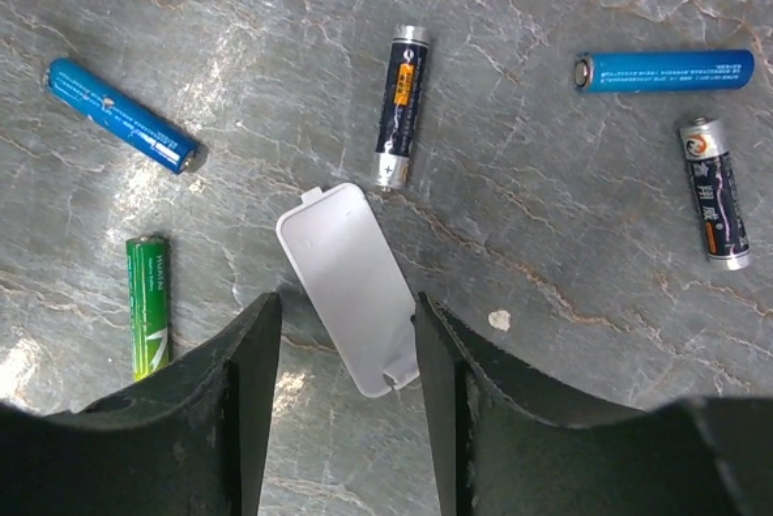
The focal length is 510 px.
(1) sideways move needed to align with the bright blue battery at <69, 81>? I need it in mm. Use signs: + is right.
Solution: -72
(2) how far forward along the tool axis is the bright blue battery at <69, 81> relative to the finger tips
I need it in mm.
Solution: 37
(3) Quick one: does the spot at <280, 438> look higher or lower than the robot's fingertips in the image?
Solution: lower
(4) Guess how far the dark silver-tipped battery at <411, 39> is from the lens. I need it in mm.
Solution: 130
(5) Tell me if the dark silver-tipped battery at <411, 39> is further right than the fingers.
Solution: yes
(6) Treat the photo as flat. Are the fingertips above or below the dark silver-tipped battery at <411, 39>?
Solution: below
